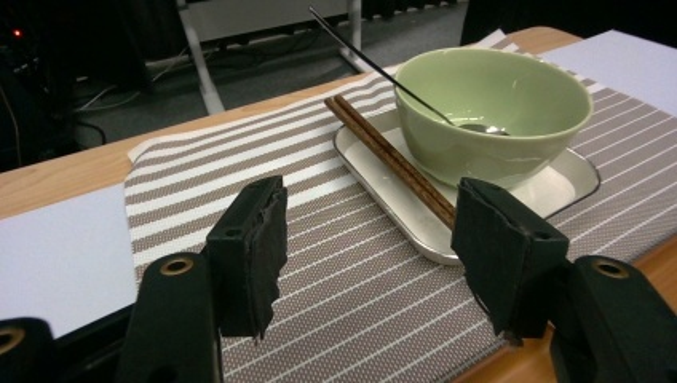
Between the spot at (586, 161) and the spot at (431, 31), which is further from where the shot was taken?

The spot at (431, 31).

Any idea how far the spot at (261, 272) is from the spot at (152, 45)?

184.7 cm.

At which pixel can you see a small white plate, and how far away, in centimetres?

(559, 187), 24.9 cm

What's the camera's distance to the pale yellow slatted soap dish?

Can't see any pale yellow slatted soap dish.

